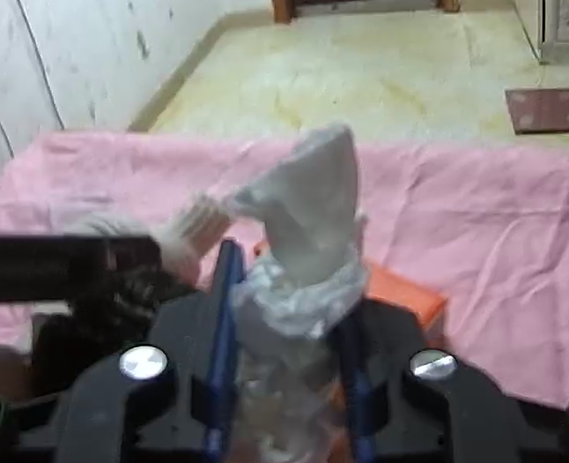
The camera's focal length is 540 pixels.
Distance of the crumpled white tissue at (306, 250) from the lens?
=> 10.3 centimeters.
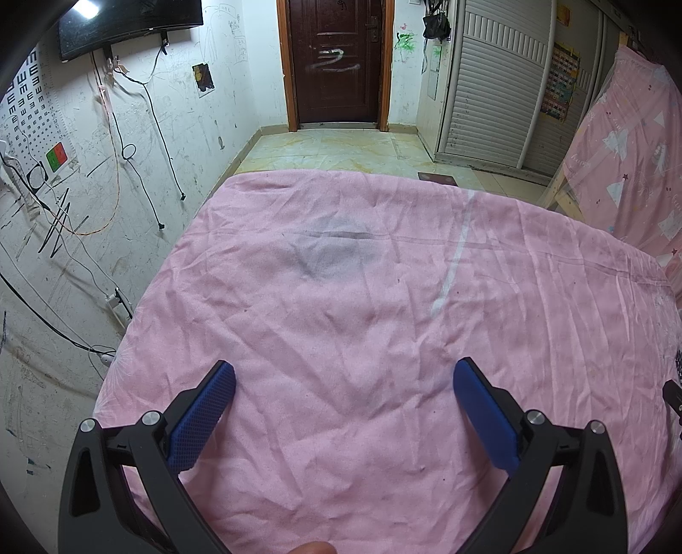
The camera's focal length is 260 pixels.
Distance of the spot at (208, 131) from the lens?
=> 122.5 centimeters.
